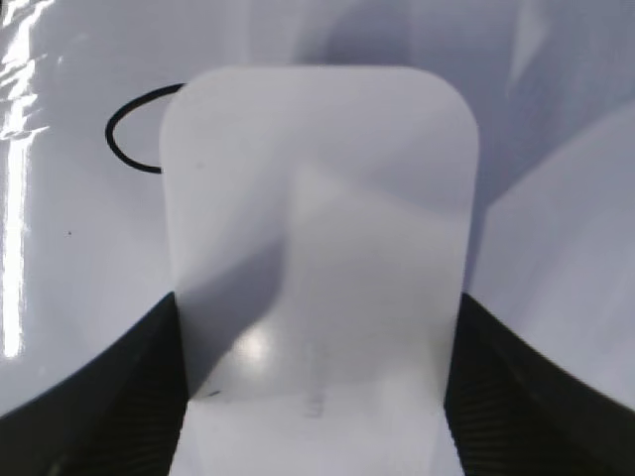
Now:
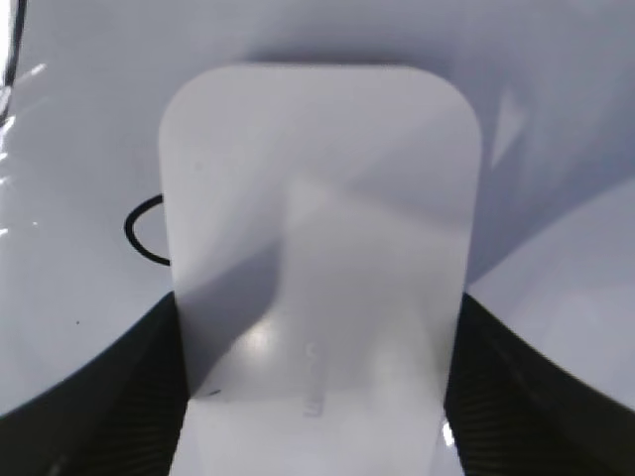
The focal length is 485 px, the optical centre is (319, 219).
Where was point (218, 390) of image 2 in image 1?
moved
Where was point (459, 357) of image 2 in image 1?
on the gripper
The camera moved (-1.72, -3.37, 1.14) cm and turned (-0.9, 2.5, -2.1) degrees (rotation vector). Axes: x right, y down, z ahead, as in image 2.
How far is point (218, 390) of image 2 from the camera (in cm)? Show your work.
Match in image 1: it moved, so can't triangulate
Estimated depth ~ 11.4 cm
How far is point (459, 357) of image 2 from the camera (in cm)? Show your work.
Match in image 1: it moves with the camera, so can't triangulate
Estimated depth ~ 10.5 cm
